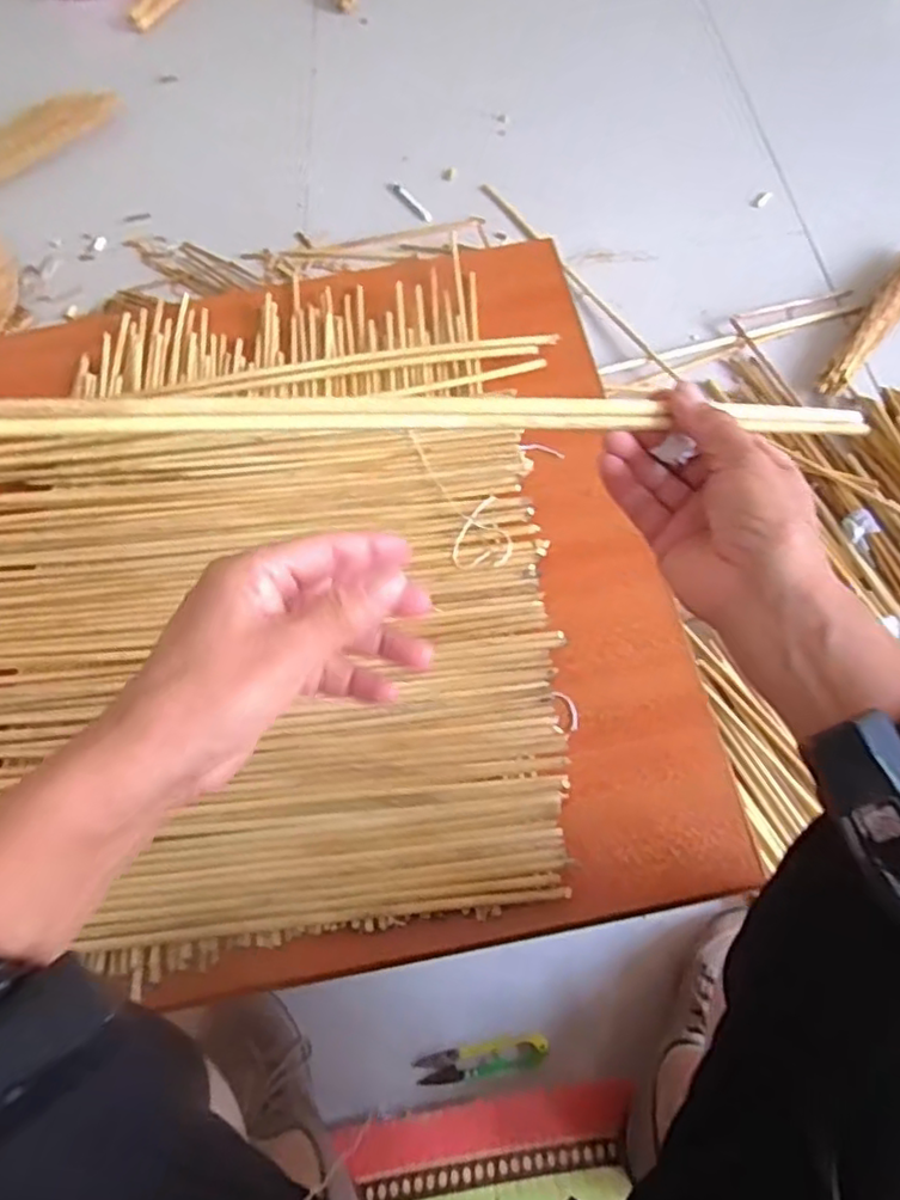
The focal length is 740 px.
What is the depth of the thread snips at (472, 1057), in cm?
68.0
